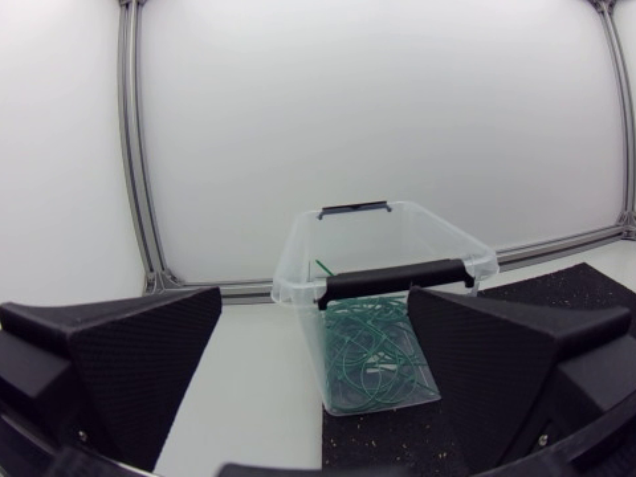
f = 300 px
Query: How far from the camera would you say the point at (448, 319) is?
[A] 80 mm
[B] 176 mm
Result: [A]
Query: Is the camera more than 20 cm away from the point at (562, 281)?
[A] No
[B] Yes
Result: [B]
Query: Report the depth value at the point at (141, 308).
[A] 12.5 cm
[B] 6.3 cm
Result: [B]
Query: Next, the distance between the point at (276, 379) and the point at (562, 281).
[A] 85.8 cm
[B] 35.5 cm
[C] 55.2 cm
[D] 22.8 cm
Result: [C]
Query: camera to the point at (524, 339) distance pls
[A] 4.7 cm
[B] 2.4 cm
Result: [A]
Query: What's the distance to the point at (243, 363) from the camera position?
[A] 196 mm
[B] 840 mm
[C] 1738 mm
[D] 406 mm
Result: [D]
